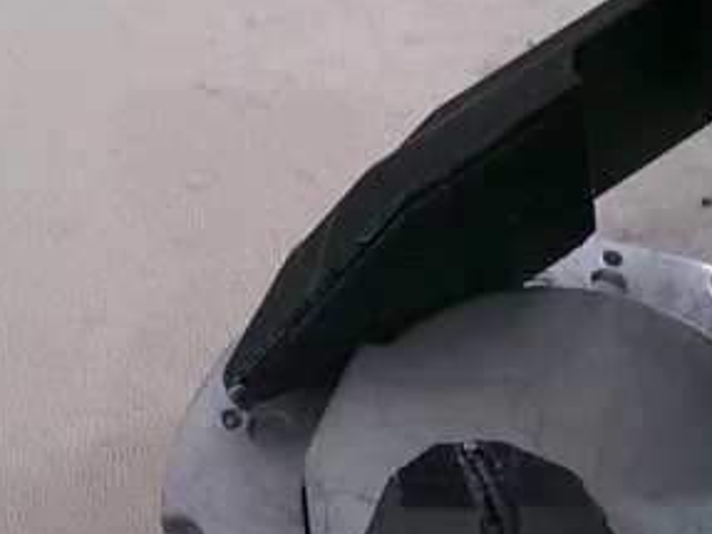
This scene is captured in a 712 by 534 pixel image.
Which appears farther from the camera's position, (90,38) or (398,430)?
(90,38)

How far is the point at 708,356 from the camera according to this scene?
12.3cm

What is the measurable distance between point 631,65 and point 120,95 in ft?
0.341

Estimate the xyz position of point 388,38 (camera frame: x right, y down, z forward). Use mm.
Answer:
(6, -44, 195)

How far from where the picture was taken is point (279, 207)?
16.6cm

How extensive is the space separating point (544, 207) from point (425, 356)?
0.071 feet

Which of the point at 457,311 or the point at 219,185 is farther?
the point at 219,185

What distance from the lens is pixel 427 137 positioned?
109 millimetres

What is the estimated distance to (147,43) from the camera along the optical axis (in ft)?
0.635

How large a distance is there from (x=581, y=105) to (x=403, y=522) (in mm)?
51

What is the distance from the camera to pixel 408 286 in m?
0.109

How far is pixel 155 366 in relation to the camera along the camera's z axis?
0.145 metres

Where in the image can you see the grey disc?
(586, 465)

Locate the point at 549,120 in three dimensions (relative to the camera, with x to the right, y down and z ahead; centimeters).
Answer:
(2.1, -1.5, 10.6)

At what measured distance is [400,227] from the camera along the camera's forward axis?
4.08 inches

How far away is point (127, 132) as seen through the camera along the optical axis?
7.00 inches

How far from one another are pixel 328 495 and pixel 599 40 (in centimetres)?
5.7
